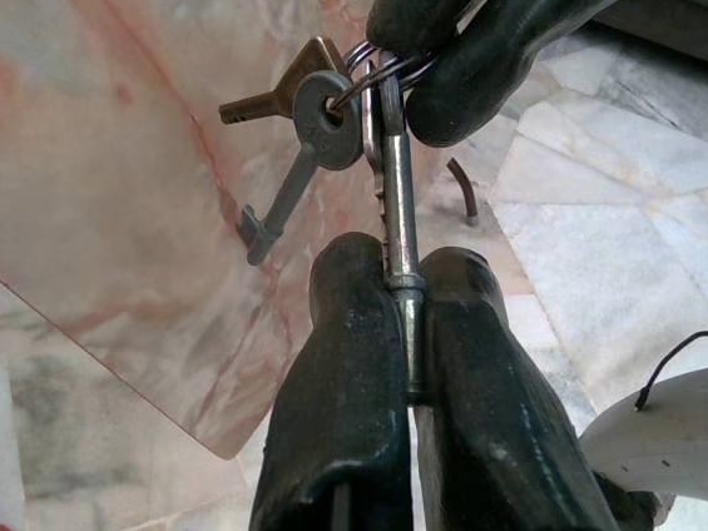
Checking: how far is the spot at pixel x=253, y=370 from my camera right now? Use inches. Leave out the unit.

20

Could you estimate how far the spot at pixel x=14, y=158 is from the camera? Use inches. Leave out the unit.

9

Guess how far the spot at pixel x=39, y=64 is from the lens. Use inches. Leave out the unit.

9

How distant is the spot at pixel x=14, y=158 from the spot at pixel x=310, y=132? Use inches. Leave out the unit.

7

